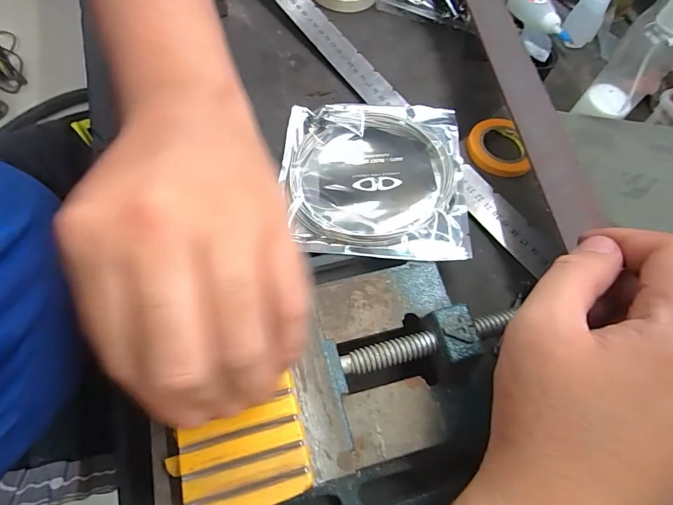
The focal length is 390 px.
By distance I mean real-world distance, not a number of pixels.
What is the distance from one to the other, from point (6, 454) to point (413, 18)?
0.554 meters

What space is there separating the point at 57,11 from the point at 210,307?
2059 millimetres

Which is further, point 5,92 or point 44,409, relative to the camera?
point 5,92

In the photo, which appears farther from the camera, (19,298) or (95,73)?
(95,73)

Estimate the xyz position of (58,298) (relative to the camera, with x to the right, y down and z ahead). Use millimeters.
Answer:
(-246, 40, 342)

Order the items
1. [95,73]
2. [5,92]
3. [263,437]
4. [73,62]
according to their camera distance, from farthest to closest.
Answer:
[73,62]
[5,92]
[95,73]
[263,437]

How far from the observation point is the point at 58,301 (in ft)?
1.116

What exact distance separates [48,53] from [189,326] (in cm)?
209.1

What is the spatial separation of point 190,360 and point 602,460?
0.497ft

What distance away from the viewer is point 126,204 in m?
0.128

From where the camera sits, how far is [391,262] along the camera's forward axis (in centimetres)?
27.2

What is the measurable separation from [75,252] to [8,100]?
1.661 meters

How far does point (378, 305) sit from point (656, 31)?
0.300 m

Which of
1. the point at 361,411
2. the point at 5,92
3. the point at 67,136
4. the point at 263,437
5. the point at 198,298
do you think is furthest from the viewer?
the point at 5,92

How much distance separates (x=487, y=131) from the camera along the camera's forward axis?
34.9cm

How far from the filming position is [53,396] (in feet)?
1.080

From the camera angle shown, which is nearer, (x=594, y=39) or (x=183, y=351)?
(x=183, y=351)

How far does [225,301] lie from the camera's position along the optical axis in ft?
0.421

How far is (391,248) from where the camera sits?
27.7 cm

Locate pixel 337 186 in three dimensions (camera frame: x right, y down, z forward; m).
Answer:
(0.001, -0.052, 0.306)

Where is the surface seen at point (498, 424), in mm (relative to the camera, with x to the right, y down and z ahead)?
(70, 74, 167)

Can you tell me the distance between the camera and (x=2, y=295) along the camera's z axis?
0.288 meters

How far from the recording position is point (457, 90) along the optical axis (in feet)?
1.255
